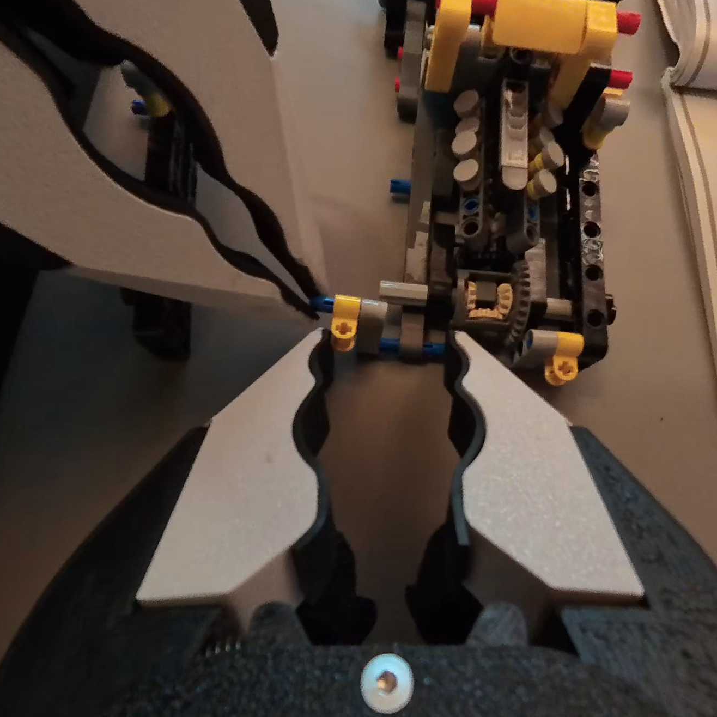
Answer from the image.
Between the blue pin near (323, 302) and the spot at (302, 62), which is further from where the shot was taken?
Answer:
The spot at (302, 62).
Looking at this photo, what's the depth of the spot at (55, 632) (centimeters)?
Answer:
Approximately 6.0 cm.
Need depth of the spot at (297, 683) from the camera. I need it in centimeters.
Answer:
Looks like 4.8 cm.
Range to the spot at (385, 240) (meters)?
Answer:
0.169 m from the camera.
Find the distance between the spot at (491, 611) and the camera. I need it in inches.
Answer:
Estimated at 2.2 in.
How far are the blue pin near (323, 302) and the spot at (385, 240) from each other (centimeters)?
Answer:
Around 4.8 cm, point to point.
